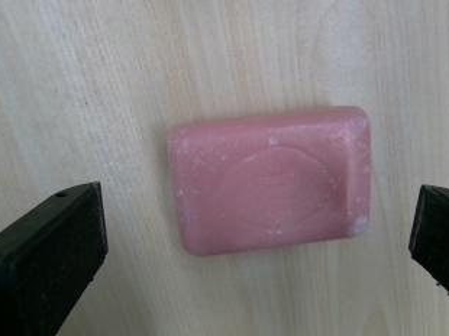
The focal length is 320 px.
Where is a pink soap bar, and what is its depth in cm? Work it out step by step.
Location: (271, 171)
Opposite edges: (173, 191), (369, 171)
Size in pixels = √((369 - 173)² + (191 - 171)²) = 197 px
Actual size ≈ 7.3 cm
Distance = focal length · actual size / size in pixels = 320 · 7.3 / 197 = 11.9 cm
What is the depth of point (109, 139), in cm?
13.7
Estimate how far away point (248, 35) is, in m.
0.13
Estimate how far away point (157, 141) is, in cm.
13.9
